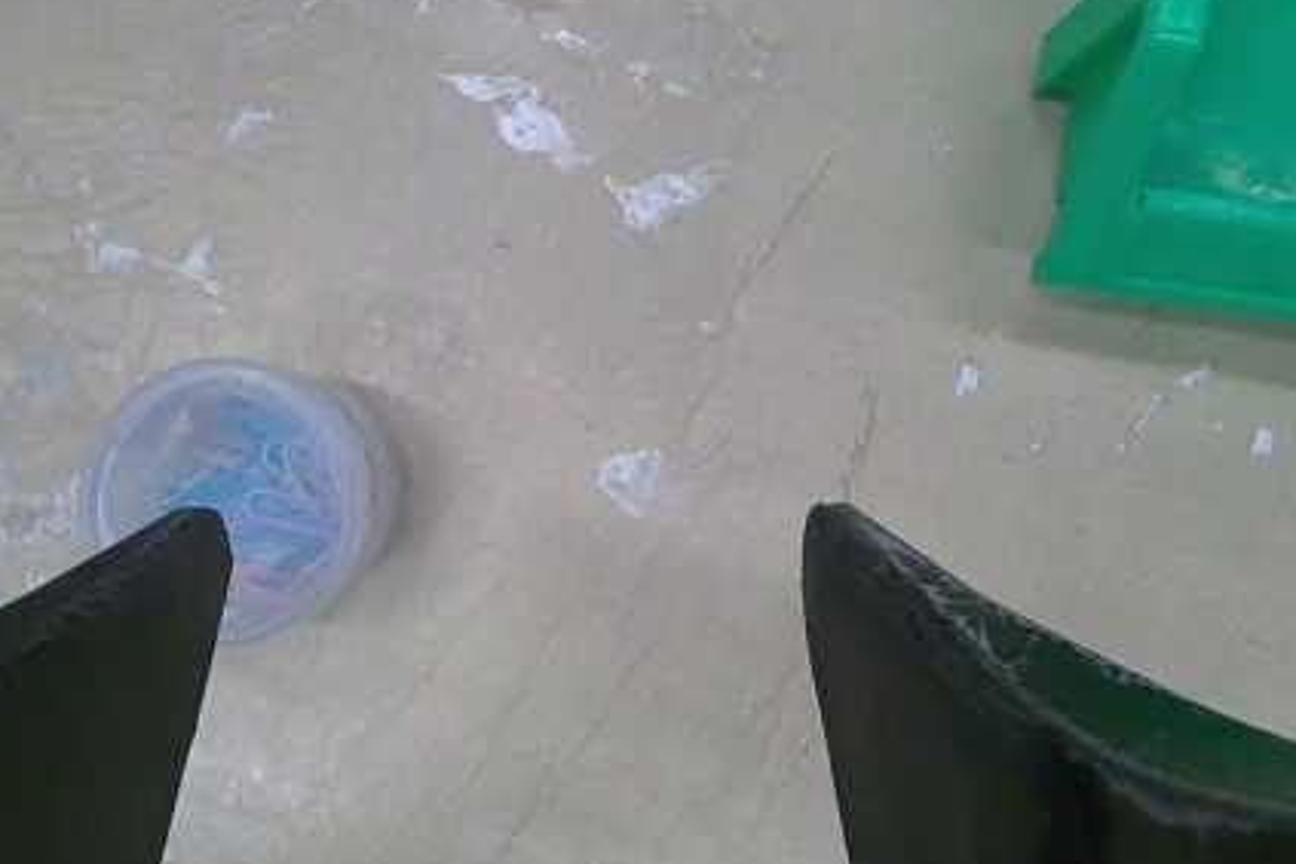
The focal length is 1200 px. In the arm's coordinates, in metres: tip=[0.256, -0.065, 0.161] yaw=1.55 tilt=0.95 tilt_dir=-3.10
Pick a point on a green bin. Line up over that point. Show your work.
Green bin: pixel (1291, 62)
Spot straight below the gripper: (582, 502)
Offset right in the image ≈ 0.173 m
Offset up in the image ≈ 0.108 m
Image right, in the arm's axes = (cos(yaw), sin(yaw)) = (cos(1.55), sin(1.55)) = (0.021, 1.000)
Image up, in the arm's axes = (-sin(yaw), cos(yaw)) = (-1.000, 0.021)
Move = offset right × image right + offset up × image up = 0.173 × (0.021, 1.000) + 0.108 × (-1.000, 0.021) = (-0.104, 0.175) m
Target = tip + move = (0.256, -0.065) + (-0.104, 0.175) = (0.152, 0.110) m
Length of the move = √((-0.104)² + 0.175²) = 0.204 m
Already lined up (within 0.02 m)? 0.204 ≥ 0.02, so no
